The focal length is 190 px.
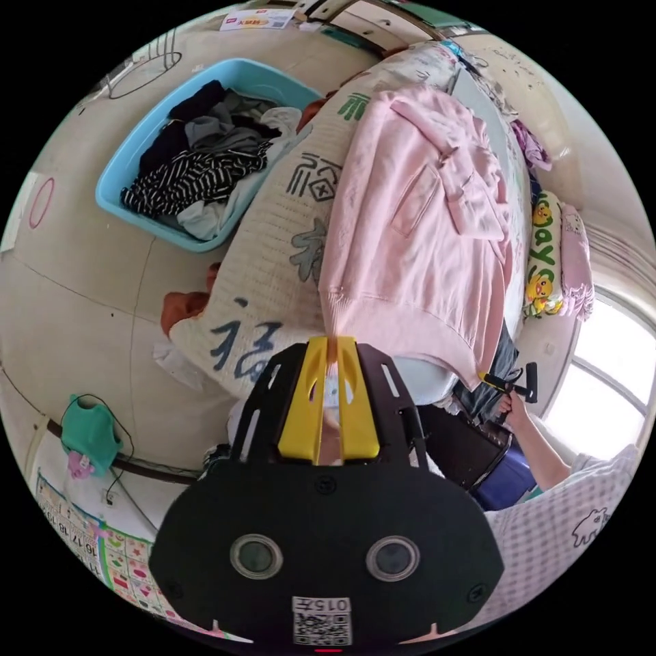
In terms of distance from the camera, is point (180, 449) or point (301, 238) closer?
point (301, 238)

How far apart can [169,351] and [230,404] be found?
364 millimetres

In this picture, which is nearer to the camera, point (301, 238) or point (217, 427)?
point (301, 238)

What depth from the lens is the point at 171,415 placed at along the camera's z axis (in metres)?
0.665

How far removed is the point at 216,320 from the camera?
22.2cm

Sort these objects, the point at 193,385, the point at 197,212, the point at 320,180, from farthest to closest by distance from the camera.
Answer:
the point at 193,385 > the point at 197,212 > the point at 320,180

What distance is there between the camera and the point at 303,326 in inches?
8.99

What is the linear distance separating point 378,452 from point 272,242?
0.226 metres

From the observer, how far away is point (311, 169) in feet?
0.631

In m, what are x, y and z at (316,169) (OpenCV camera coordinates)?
(-0.017, -0.213, 0.193)

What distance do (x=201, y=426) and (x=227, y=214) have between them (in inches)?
36.05

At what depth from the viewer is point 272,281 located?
0.693 ft

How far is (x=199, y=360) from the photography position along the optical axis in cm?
23.2

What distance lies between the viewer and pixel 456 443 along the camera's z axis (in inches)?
41.08

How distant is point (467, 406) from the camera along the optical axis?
24.52 inches

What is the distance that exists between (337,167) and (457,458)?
1.628m

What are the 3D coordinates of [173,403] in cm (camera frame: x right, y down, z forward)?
(-70.2, 30.7, 66.0)

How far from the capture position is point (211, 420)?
2.523 feet

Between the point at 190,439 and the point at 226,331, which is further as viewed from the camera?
the point at 190,439

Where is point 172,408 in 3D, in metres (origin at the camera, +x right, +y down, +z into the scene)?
(-0.720, 0.337, 0.662)

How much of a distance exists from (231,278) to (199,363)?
0.419 feet

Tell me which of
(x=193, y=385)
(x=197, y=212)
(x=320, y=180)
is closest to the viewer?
(x=320, y=180)

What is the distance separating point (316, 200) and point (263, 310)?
0.150 meters
